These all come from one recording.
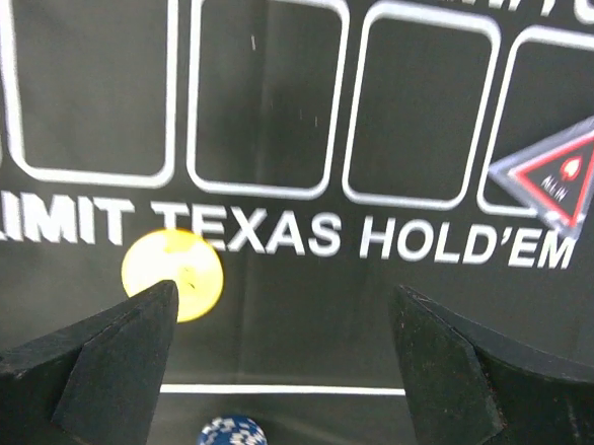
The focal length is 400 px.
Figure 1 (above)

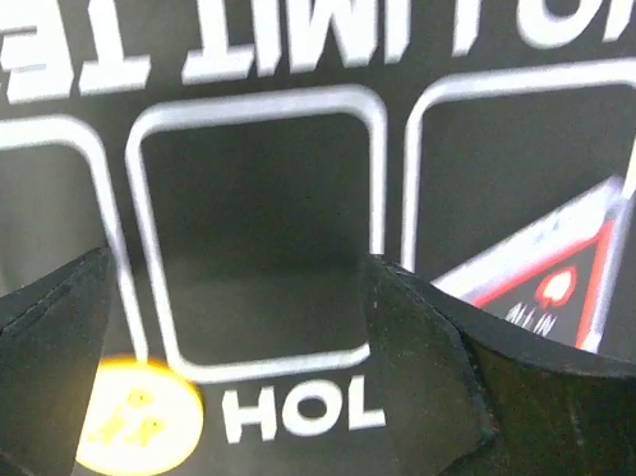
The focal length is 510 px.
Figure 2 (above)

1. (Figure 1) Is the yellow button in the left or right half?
Left
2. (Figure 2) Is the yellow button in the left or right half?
Left
